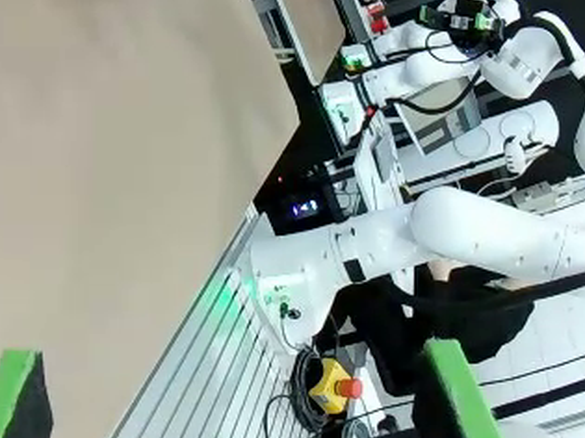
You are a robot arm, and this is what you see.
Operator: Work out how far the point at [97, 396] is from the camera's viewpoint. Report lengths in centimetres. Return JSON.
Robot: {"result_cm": 45.3}
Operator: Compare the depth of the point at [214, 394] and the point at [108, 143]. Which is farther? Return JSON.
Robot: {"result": "point at [214, 394]"}
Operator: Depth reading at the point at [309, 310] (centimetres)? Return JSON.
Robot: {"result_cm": 115.0}
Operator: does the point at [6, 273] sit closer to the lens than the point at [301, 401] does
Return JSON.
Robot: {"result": true}
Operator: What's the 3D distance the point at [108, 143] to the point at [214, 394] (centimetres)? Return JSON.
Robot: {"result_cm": 46.2}
